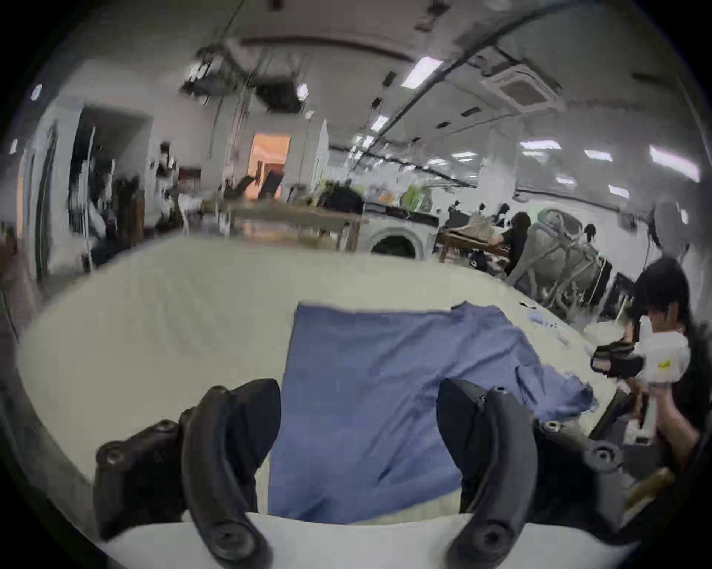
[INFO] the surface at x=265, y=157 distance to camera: 4986 millimetres.
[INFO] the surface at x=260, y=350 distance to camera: 337 millimetres.
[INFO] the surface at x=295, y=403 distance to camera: 260 millimetres.
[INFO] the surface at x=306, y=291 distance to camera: 581 millimetres.
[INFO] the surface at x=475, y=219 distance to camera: 1565 millimetres.
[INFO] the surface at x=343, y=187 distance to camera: 1292 millimetres.
